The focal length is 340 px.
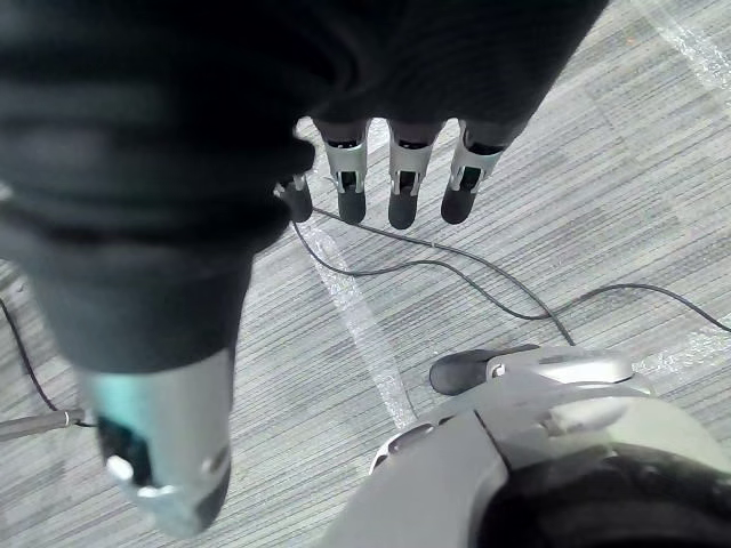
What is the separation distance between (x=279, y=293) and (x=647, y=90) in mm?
719

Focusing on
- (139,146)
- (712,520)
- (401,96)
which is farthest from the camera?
(712,520)

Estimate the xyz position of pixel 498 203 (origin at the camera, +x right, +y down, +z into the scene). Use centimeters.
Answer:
(24.6, -14.5, 59.6)

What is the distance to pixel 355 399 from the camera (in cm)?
63.0

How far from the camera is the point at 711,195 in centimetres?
52.8

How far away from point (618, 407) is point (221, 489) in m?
0.166

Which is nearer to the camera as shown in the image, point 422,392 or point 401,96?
point 401,96

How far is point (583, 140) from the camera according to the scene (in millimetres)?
572

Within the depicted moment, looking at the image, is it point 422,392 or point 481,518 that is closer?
point 481,518

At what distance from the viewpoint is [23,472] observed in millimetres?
794

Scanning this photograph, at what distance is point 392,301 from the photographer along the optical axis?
62.4 cm

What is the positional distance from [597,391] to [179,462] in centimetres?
18.6

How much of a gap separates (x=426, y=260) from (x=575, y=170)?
11.13 inches

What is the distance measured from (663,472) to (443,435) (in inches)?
3.06

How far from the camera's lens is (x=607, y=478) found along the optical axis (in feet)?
0.401

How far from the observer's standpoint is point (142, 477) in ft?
0.226

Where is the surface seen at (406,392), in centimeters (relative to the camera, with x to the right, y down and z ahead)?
(8.8, 18.6, 61.1)

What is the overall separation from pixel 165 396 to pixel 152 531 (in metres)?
0.879

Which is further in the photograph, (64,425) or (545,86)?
(64,425)

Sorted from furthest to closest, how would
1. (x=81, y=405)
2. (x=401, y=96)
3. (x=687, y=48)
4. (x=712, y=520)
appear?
(x=81, y=405) → (x=687, y=48) → (x=712, y=520) → (x=401, y=96)

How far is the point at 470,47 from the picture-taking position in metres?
0.065

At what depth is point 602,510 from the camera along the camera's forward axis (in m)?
0.115

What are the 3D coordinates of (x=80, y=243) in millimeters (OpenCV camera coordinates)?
(-39, -6, 48)
